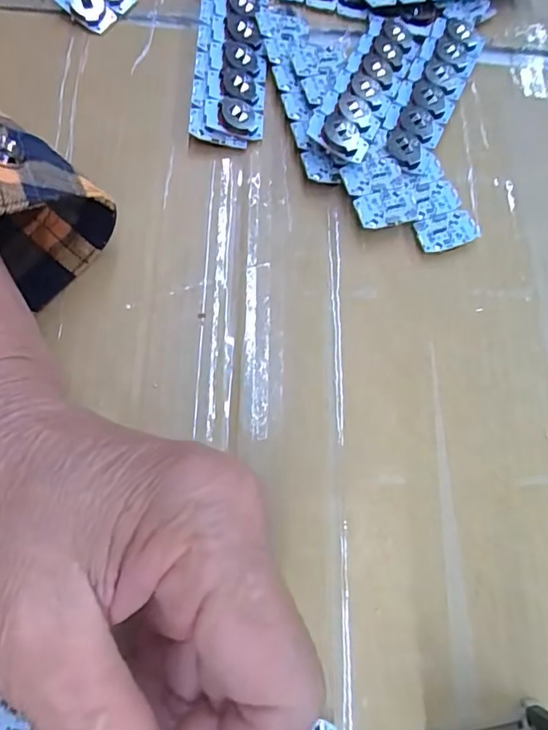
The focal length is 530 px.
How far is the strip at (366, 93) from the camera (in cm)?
26.7
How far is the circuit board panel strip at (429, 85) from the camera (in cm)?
27.7
